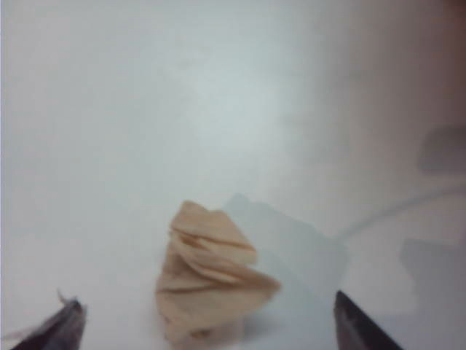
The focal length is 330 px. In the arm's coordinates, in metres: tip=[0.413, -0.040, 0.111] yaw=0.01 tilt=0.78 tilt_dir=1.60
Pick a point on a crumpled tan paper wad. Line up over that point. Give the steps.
Crumpled tan paper wad: at (212, 280)
Where the gripper would land: (216, 298)
Gap right in the picture ~ -0.002 m
Gap up in the picture ~ 0.007 m
Picture right, in the arm's axes = (cos(yaw), sin(yaw)) = (cos(0.01), sin(0.01)) = (1.000, 0.010)
Picture up, in the arm's axes = (-sin(yaw), cos(yaw)) = (-0.010, 1.000)
Move = gap right * picture right + gap up * picture up = -0.002 * (1.000, 0.010) + 0.007 * (-0.010, 1.000) = (-0.002, 0.007) m
Goal = tip + move = (0.413, -0.040) + (-0.002, 0.007) = (0.411, -0.033) m
Distance to move = sqrt((-0.002)**2 + 0.007**2) = 0.007 m
Lined up already (within 0.02 m)? 0.007 < 0.02, so yes
